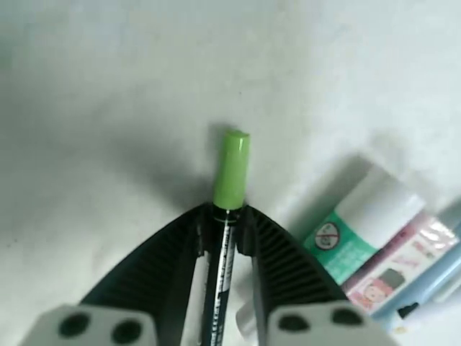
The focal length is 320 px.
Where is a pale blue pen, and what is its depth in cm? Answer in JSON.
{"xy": [432, 277], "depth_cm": 13.5}
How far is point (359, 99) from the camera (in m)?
0.11
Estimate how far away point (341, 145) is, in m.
0.12
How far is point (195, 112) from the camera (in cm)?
10.9
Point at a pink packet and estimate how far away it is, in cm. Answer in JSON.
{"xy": [400, 262], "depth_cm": 12.9}
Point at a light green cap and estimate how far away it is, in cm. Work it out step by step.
Pixel: (232, 168)
Opposite edges: (227, 209), (237, 129)
Size in pixels = sqrt((237 - 227)^2 + (209 - 129)^2) = 81 px
Actual size ≈ 3.0 cm
Depth = focal length * actual size / size in pixels = 320 * 3.0 / 81 = 11.9 cm
